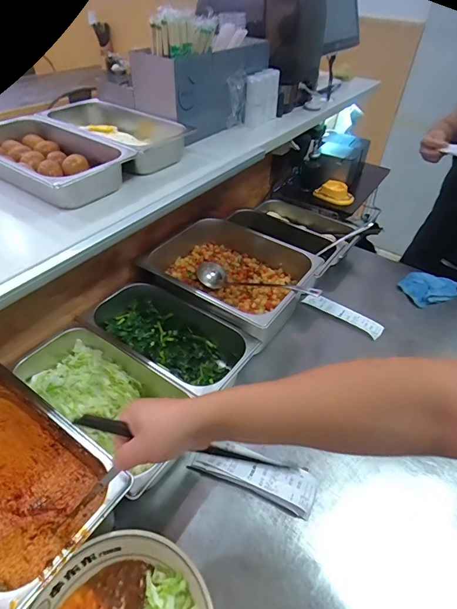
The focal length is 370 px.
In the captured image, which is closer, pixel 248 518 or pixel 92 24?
pixel 248 518

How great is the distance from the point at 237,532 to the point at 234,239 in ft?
1.99

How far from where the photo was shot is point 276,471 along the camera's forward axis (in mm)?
598

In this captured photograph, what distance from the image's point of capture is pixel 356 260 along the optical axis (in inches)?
43.92

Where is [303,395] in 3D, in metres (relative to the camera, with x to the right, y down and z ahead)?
(0.068, 0.082, 0.335)

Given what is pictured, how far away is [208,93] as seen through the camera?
2.512 feet

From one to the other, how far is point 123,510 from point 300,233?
752 mm

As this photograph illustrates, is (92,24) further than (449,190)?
Yes

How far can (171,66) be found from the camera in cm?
68.0

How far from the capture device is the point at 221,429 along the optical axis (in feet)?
1.19

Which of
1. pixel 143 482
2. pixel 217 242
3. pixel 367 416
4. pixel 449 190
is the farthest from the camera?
pixel 449 190

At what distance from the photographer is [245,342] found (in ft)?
2.25

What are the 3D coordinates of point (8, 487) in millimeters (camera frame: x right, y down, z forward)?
(-294, 245, 493)

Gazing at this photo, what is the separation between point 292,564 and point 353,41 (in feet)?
3.96

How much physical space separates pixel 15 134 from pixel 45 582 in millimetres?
752

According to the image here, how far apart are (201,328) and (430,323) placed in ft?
1.92

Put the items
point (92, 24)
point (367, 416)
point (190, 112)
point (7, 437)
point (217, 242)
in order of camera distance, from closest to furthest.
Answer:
1. point (367, 416)
2. point (7, 437)
3. point (190, 112)
4. point (217, 242)
5. point (92, 24)

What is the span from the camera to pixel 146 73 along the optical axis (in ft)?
2.37

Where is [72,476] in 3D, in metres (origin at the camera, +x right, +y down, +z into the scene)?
(-0.217, 0.239, 0.513)

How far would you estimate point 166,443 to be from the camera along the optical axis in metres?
0.37

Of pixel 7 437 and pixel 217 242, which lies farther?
pixel 217 242

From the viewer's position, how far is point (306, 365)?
0.78 metres

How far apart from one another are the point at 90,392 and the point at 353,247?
815 mm
